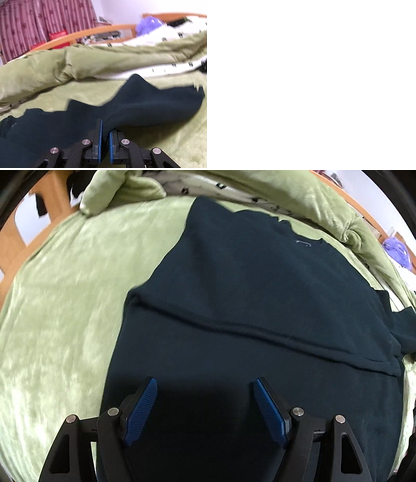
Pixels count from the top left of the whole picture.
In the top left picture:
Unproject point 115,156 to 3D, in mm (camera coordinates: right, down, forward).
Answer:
(9, 52, 60)

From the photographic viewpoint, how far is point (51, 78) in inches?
17.64

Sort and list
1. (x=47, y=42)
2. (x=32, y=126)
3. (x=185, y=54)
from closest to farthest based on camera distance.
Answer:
(x=32, y=126), (x=185, y=54), (x=47, y=42)

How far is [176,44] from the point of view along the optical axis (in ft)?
1.226

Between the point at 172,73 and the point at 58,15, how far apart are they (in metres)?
2.264

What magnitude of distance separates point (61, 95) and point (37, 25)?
2.060 meters

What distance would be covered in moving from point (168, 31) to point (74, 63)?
0.543 meters

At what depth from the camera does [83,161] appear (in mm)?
55

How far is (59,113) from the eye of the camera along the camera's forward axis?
287 millimetres

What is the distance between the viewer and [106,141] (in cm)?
9.0

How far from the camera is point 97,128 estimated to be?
0.299 ft

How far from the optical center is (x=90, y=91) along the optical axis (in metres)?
0.377

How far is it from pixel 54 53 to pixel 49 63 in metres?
0.071

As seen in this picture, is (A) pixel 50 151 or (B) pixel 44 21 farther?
(B) pixel 44 21

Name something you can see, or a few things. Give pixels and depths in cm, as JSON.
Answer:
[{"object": "rolled green duvet", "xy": [87, 66], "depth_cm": 41.8}]

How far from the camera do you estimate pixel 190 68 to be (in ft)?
1.158

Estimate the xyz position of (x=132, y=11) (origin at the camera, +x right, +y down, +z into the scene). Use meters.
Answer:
(0.404, -1.056, 1.153)

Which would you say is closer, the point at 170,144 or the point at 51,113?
the point at 170,144
